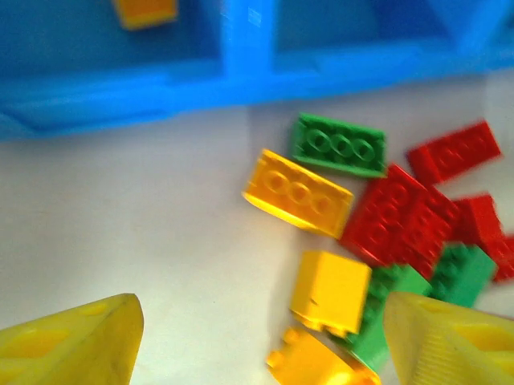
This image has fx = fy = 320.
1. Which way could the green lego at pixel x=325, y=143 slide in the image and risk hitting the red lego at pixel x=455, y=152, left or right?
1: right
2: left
1
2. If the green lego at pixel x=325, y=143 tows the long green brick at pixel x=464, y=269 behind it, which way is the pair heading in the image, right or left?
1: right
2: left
2
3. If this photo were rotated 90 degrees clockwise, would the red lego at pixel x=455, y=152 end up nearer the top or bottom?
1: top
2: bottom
2
